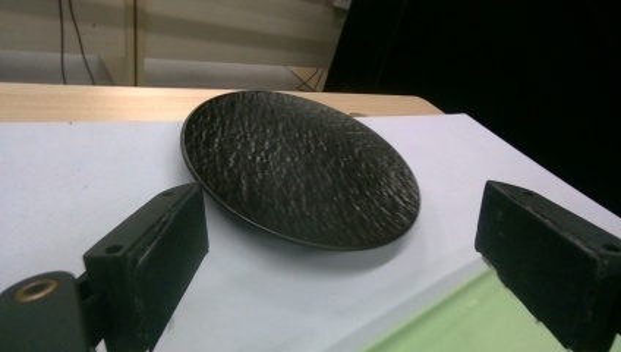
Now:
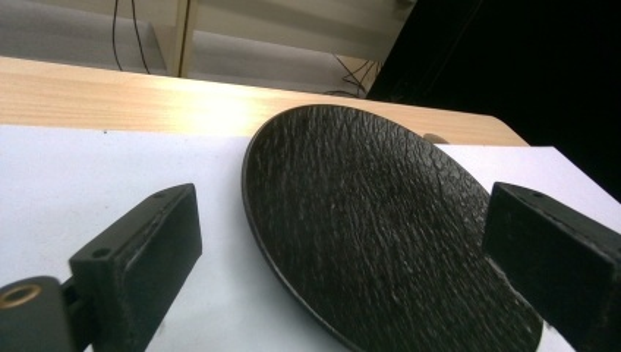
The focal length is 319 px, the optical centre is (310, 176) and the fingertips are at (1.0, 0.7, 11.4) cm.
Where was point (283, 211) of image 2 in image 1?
[215, 161]
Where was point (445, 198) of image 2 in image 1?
[356, 152]
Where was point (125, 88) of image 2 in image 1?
[82, 97]
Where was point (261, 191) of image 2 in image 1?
[196, 148]
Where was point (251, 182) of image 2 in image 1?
[187, 143]
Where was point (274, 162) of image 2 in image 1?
[207, 131]
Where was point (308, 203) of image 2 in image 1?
[237, 157]
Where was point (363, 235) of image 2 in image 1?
[282, 176]
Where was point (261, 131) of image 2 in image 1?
[195, 110]
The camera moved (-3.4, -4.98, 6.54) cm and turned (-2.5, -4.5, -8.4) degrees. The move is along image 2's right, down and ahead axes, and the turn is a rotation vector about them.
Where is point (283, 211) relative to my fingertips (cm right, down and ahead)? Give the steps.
In image 1: (215, 161)
Lens distortion: small
Corrected for the turn = (215, 161) rotated by (2.5, 4.5, 8.4) degrees = (245, 136)
Parallax in y = 136 - 211 = -75 px
Pixels from centre = 136 - 176 = -40 px
Depth = (focal length * move down - pixels from centre * move ahead) / parallax = (319 * (-4.98) - (-40) * 6.54) / (-75) = (-1588.62 - (-261.6)) / (-75) = -1327.02 / (-75) = 17.7 cm
Right of the camera = (x - centre x) * depth / focal length = (283 - 310) * 17.7 / 319 = -1.5 cm
Down from the camera = (y - centre y) * depth / focal length = (211 - 176) * 17.7 / 319 = 1.9 cm
Offset = (right, down, depth) - fingertips = (-1.5, 1.9, 17.7) - (1.0, 0.7, 11.4) = (-2.5, 1.2, 6.3) cm
Between the fingers? no
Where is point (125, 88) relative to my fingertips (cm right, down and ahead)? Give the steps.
In image 1: (82, 97)
Lens distortion: small
Corrected for the turn = (82, 97) rotated by (2.5, 4.5, 8.4) degrees = (129, 57)
Parallax in y = 57 - 88 = -31 px
Pixels from centre = 57 - 176 = -119 px
Depth = (focal length * move down - pixels from centre * move ahead) / parallax = (319 * (-4.98) - (-119) * 6.54) / (-31) = (-1588.62 - (-778.26)) / (-31) = -810.36 / (-31) = 26.1 cm
Right of the camera: about -15.3 cm
Down from the camera: about -7.3 cm
Offset = (right, down, depth) - fingertips = (-15.3, -7.3, 26.1) - (1.0, 0.7, 11.4) = (-16.3, -8.0, 14.7) cm
Between the fingers? no
